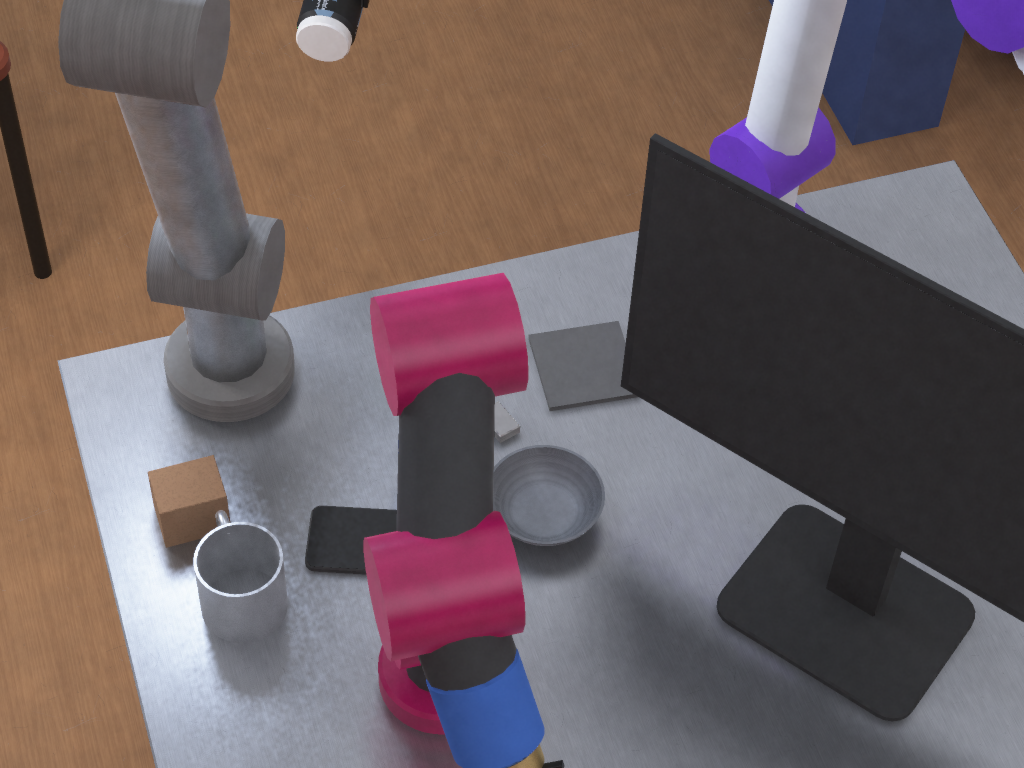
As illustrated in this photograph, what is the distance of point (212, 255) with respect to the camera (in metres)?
1.997

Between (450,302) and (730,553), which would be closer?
(450,302)

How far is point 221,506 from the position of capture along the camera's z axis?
2.073 m

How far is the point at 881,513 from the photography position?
6.309 ft

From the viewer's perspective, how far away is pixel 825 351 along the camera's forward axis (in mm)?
1818

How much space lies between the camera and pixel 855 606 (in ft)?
6.786

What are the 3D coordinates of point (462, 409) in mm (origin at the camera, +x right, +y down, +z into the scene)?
(-37, 19, 1543)

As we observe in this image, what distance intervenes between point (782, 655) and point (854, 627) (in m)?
0.080

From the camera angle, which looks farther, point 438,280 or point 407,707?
point 438,280

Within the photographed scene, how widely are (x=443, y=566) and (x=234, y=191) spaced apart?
1.898 ft

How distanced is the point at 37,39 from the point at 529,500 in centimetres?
182.5

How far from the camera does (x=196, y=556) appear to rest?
78.39 inches

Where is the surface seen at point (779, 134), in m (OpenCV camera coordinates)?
(0.280, -0.261, 2.174)

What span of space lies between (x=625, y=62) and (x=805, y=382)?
6.004 ft

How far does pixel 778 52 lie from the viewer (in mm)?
2090

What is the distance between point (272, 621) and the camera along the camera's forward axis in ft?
6.646

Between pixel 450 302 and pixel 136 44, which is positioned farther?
pixel 136 44

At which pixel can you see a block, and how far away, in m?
(504, 424), 2.188 m

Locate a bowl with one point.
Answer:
(547, 494)
